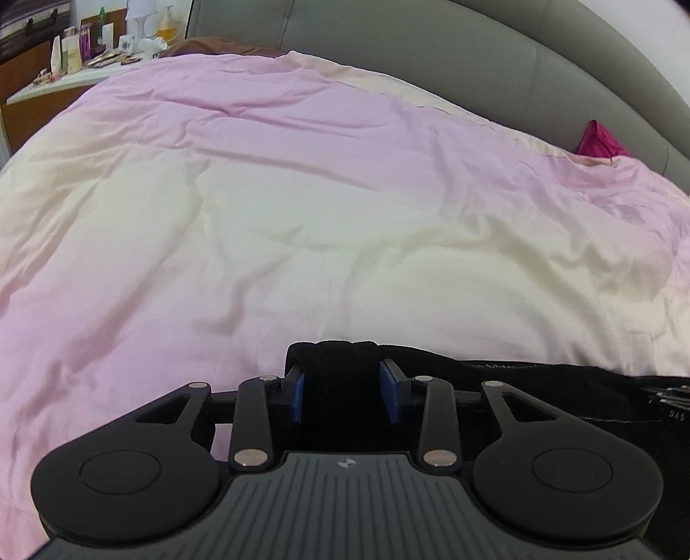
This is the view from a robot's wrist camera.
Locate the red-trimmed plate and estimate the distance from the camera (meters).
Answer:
This photo doesn't show any red-trimmed plate.
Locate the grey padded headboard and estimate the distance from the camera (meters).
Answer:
[431, 43], 0.623 meters
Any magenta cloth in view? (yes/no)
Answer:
yes
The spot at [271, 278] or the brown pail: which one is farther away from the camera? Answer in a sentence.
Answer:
The camera can't see the brown pail from here.
